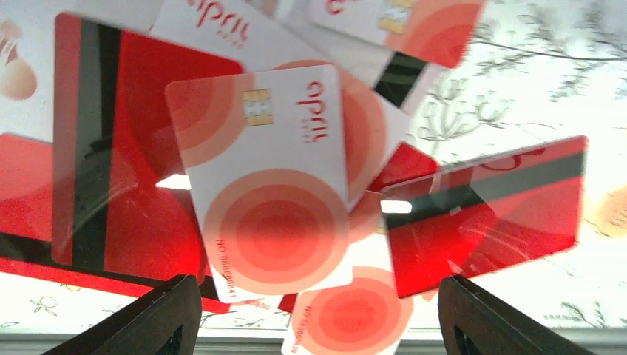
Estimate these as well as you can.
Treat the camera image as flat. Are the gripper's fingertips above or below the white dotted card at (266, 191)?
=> Below.
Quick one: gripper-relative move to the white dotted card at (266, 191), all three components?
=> 20 mm left; 18 mm up; 30 mm forward.
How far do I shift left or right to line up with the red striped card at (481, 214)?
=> 66 mm right.
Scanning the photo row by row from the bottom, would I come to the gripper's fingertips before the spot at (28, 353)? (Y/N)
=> N.
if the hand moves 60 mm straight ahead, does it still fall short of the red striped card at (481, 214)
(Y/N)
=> N.
